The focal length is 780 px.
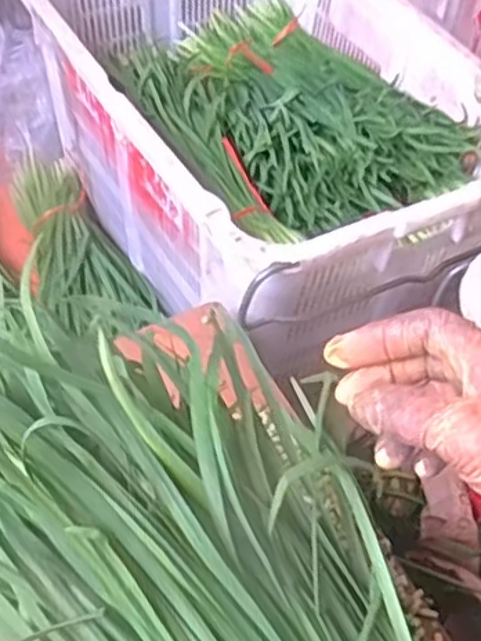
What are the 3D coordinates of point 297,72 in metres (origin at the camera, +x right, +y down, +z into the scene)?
(0.084, -0.357, 1.162)

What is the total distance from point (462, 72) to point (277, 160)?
285 millimetres

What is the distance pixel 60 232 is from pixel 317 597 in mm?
920

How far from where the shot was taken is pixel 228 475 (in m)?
0.392

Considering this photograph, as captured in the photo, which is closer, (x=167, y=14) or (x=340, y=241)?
(x=340, y=241)

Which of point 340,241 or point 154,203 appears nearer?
point 340,241

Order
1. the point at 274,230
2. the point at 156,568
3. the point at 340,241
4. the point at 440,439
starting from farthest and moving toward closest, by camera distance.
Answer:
1. the point at 274,230
2. the point at 340,241
3. the point at 156,568
4. the point at 440,439

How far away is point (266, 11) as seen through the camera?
1.361 metres

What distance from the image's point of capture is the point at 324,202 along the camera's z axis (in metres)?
1.021

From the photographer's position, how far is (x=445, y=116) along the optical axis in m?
1.115

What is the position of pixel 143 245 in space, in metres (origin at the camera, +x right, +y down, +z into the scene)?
(-0.137, -0.105, 1.128)

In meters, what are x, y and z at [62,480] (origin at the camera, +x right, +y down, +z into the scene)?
(-0.085, 0.077, 0.375)

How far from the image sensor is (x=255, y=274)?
797 millimetres

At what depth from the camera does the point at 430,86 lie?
112.8cm

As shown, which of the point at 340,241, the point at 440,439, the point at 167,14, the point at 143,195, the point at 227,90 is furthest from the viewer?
the point at 167,14

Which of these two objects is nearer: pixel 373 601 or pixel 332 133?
pixel 373 601

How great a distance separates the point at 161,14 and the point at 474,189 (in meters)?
0.674

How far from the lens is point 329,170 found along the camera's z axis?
101.6cm

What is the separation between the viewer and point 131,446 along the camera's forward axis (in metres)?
0.385

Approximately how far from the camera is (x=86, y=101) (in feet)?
3.589

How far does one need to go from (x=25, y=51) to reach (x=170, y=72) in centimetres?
34.5

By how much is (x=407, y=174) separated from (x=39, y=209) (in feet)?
1.906

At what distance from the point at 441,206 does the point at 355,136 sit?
212 millimetres
